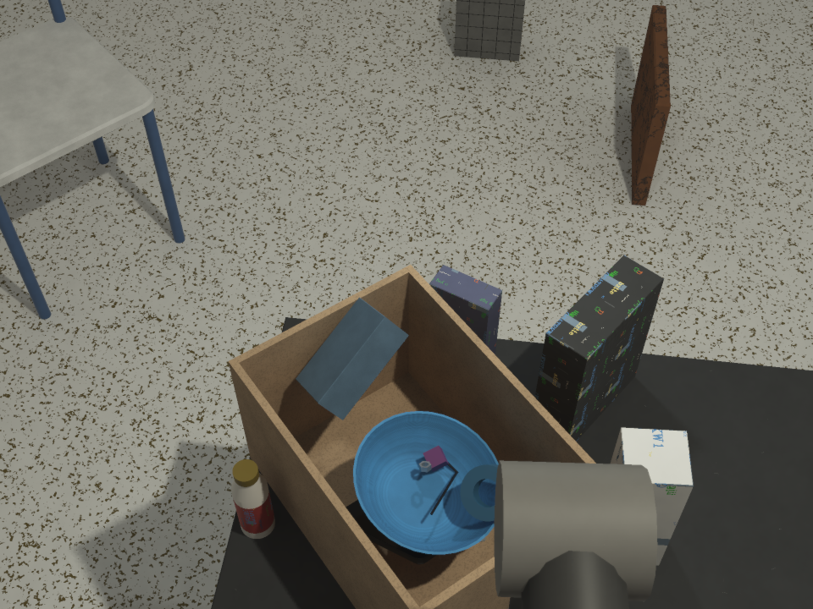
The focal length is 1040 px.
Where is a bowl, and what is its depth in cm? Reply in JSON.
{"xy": [417, 491], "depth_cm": 123.2}
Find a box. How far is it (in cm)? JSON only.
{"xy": [597, 346], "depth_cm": 123.4}
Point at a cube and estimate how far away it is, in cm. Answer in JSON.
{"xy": [436, 458], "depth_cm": 122.7}
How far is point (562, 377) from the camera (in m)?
1.281
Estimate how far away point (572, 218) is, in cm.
270.7
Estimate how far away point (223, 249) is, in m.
2.642
